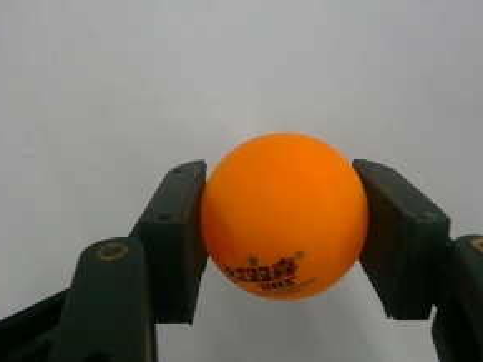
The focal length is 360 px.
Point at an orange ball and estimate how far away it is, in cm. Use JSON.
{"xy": [284, 210], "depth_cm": 8.2}
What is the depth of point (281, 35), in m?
0.164
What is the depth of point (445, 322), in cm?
7.4
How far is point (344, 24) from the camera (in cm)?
16.2
